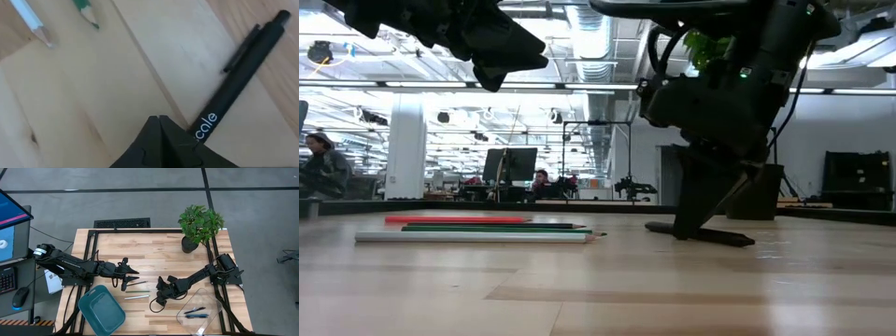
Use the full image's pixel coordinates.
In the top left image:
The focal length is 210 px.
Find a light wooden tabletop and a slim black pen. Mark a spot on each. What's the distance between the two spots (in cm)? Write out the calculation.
Light wooden tabletop: at (124, 54), depth ≈ 9.6 cm
Slim black pen: at (235, 90), depth ≈ 9.1 cm
Difference in the image plane ≈ 5.1 cm
Depth difference = 9.6 - 9.1 = 0.5 cm
Straight-line distance = sqrt(difference in the image plane^2 + depth difference^2) = sqrt(5.1^2 + 0.5^2) = 5.1 cm
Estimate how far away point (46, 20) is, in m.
0.101
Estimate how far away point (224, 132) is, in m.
0.092
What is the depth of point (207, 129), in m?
0.091
